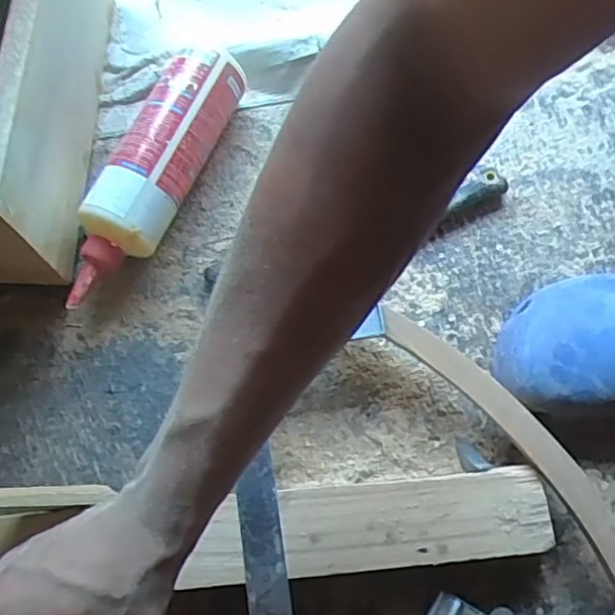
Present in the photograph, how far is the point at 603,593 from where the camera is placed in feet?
1.48

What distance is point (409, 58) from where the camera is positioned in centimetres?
21.7

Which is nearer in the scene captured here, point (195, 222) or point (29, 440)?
point (29, 440)

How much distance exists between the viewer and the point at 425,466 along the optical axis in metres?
0.47

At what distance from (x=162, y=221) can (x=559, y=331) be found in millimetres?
313

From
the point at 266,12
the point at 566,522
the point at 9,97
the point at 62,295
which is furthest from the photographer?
the point at 266,12

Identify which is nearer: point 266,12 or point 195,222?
point 195,222

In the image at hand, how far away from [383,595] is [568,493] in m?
0.15

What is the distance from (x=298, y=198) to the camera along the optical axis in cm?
24.7

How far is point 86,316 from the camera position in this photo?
509 mm

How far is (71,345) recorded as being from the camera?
1.650 feet

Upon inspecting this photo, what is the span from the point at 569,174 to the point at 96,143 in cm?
42.2

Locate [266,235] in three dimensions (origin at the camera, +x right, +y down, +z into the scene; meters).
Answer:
(-0.017, -0.030, 0.255)

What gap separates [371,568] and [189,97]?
38.0 cm

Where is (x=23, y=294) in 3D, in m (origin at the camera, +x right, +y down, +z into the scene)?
(-0.232, -0.010, 0.509)

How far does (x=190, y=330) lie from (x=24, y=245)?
139 millimetres

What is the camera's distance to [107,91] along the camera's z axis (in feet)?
1.88

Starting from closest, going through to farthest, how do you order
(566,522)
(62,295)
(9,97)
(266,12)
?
(9,97) < (566,522) < (62,295) < (266,12)

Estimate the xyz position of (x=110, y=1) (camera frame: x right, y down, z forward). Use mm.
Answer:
(-187, -290, 588)

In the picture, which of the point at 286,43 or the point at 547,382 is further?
the point at 286,43

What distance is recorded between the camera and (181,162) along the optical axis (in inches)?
19.51

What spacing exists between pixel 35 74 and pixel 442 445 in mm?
406

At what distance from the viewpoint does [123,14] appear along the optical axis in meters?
0.60
